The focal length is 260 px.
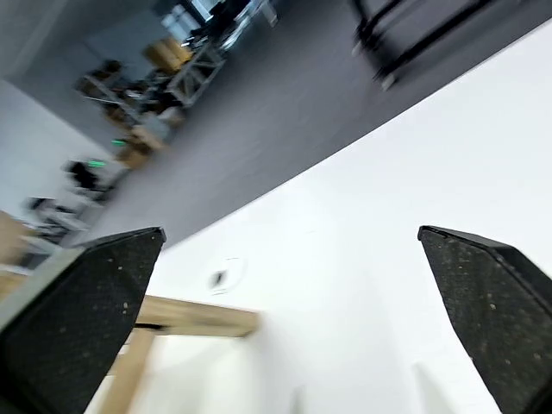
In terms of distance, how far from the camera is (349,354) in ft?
0.722

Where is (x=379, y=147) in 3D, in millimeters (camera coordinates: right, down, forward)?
(125, -97, 350)

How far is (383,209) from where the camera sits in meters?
0.291

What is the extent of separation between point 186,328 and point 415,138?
33.0 cm

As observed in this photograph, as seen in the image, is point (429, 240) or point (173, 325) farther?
point (173, 325)

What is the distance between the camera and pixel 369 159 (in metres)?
0.348

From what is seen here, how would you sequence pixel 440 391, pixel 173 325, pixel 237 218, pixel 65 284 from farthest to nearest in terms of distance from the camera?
1. pixel 237 218
2. pixel 173 325
3. pixel 440 391
4. pixel 65 284

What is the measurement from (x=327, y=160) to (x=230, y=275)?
0.226m

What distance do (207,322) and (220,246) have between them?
19.7 cm

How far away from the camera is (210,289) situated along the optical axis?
388 millimetres

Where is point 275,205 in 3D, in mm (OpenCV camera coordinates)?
(-17, -23, 419)

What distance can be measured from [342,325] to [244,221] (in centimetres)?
25.8

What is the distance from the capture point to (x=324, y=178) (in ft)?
1.258

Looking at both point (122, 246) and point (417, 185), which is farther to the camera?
point (417, 185)

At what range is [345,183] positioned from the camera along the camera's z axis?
0.351 meters

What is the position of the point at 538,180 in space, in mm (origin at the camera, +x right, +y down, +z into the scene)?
(207, -32, 213)

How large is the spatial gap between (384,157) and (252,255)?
0.223 meters

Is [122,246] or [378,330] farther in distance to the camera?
[378,330]

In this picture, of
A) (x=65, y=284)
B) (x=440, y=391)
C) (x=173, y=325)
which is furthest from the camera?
(x=173, y=325)

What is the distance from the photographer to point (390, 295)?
0.753ft

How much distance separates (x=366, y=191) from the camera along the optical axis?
12.61 inches

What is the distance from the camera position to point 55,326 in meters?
0.061

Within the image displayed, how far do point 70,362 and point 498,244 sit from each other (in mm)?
110
